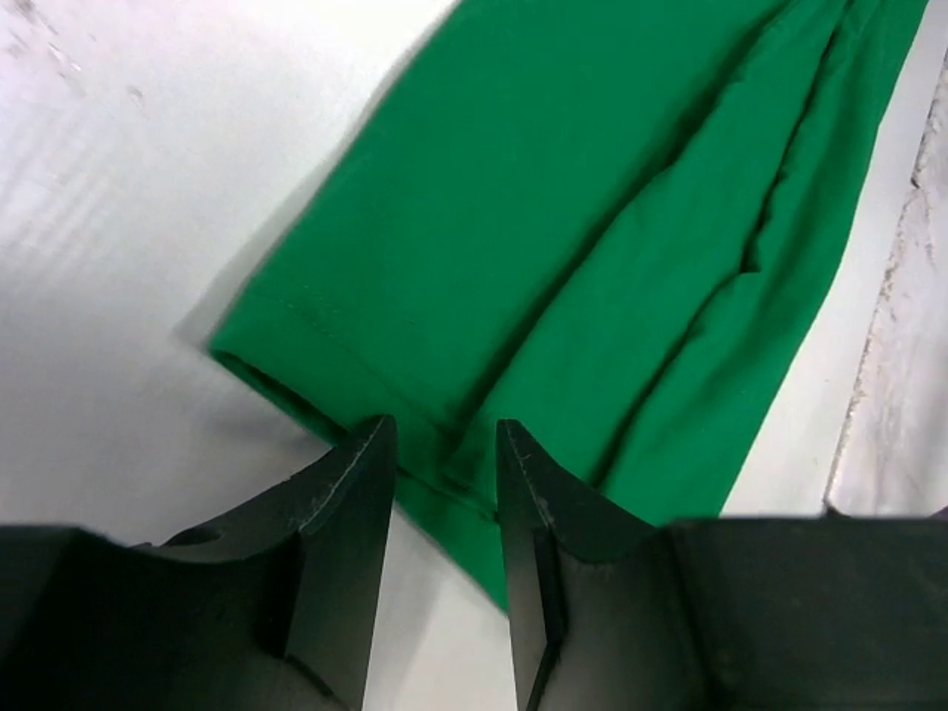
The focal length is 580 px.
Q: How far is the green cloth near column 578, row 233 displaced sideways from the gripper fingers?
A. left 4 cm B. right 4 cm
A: B
